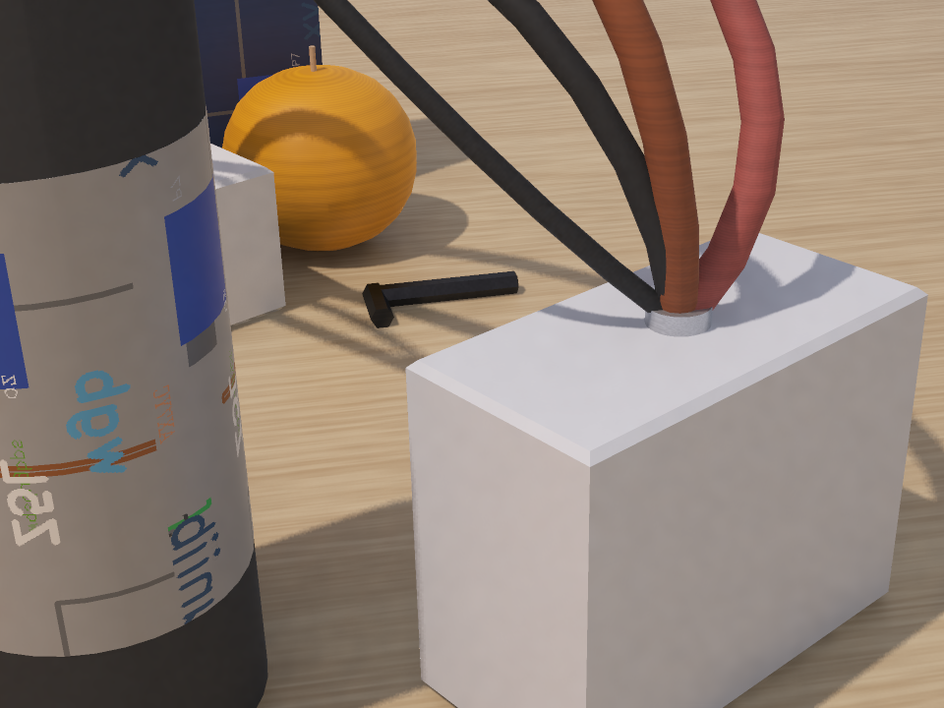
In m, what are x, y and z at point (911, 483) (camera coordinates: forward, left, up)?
(0.444, -0.136, -0.040)

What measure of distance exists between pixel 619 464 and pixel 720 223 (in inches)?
2.81

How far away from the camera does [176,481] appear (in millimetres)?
310

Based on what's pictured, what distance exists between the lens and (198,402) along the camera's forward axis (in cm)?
30.9

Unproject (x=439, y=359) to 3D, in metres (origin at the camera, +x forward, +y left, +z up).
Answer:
(0.322, 0.007, -0.001)

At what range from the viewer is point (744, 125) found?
1.077 feet

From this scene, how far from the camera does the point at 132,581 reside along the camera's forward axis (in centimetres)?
31.2

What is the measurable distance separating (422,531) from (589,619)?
0.181 ft

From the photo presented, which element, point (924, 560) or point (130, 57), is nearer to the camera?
point (130, 57)

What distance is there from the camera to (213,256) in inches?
12.12

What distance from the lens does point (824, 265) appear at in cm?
36.4

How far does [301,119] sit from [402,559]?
0.741 ft

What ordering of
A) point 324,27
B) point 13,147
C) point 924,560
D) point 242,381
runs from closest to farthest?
point 13,147
point 924,560
point 242,381
point 324,27

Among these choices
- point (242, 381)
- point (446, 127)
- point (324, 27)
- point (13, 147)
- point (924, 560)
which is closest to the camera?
point (13, 147)

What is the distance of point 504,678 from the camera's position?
333 mm

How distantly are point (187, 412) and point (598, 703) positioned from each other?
0.110m

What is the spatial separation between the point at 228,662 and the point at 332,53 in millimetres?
624

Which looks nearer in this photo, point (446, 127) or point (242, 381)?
point (446, 127)

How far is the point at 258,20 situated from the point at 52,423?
0.368 meters

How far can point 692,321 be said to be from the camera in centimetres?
32.8

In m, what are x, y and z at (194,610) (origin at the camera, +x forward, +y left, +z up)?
(0.325, 0.063, -0.058)

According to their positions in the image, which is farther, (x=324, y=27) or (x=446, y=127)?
(x=324, y=27)

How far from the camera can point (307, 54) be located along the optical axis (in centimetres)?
63.5
